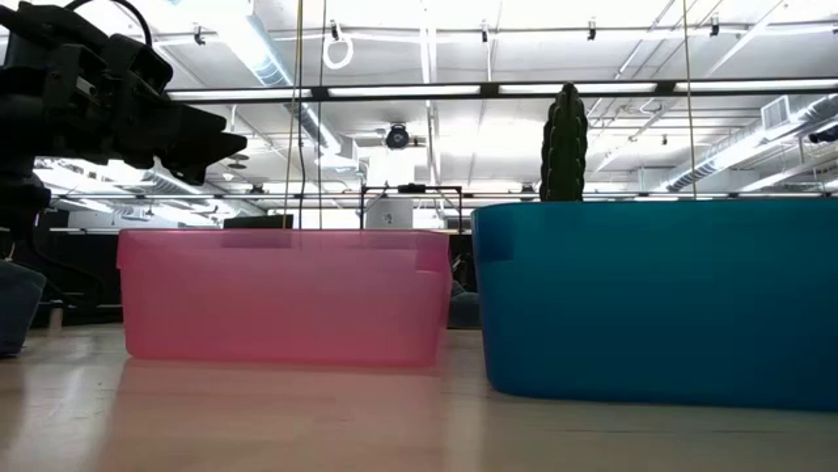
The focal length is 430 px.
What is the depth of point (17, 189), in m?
0.407
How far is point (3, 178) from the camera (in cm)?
39.4
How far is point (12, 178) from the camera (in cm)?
40.2
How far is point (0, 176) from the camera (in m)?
0.392
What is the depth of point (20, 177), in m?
0.410
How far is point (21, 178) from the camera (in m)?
0.411
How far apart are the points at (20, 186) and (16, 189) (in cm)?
0.4
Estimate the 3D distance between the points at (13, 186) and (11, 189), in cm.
0.3
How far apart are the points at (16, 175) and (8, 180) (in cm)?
1.0
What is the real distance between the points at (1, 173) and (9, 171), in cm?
0.9
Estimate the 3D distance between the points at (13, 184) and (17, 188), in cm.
0.5
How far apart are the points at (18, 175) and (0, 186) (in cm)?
2.2
